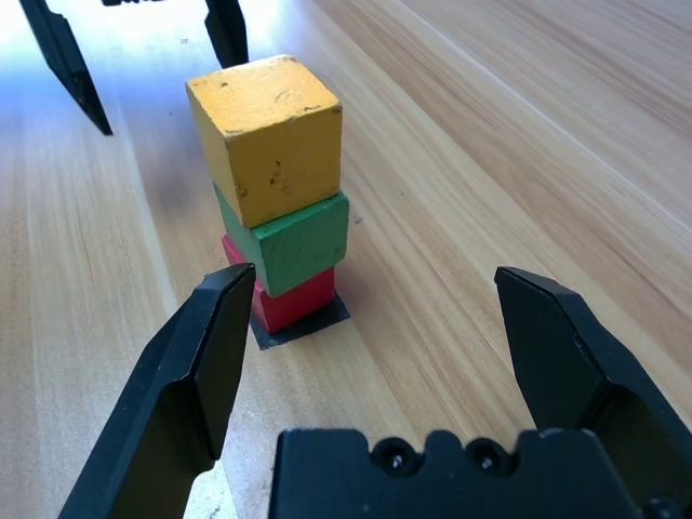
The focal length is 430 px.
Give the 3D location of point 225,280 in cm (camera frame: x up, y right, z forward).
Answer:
(-0.6, -2.9, 10.9)

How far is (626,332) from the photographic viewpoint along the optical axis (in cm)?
22.0

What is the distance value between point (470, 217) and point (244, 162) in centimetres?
17.5

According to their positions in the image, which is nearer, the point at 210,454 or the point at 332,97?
the point at 210,454

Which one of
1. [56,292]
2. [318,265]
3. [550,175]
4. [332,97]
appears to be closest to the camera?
[332,97]

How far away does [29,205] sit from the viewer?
27.1 cm

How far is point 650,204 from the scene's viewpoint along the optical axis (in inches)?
11.01

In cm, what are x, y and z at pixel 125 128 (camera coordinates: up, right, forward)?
(9.9, -16.3, 32.5)

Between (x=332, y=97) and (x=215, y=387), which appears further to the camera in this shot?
(x=332, y=97)

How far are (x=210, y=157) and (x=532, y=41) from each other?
0.40 meters

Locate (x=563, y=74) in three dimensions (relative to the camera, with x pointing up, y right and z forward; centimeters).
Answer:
(16.7, 20.3, 38.6)

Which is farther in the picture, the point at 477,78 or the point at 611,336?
the point at 477,78

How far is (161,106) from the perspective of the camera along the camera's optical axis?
0.34 m

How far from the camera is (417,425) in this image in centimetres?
19.0

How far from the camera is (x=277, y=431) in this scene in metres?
0.19

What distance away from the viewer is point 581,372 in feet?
0.29

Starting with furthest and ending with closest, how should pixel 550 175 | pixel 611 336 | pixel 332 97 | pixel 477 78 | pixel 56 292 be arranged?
pixel 477 78 > pixel 550 175 > pixel 56 292 > pixel 332 97 > pixel 611 336

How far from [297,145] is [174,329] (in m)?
0.08

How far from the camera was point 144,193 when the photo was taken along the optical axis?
0.28m

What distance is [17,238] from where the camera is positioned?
25.5cm

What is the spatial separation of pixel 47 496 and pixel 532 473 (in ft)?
0.64

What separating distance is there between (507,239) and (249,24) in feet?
1.14

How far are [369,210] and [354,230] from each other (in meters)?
0.02
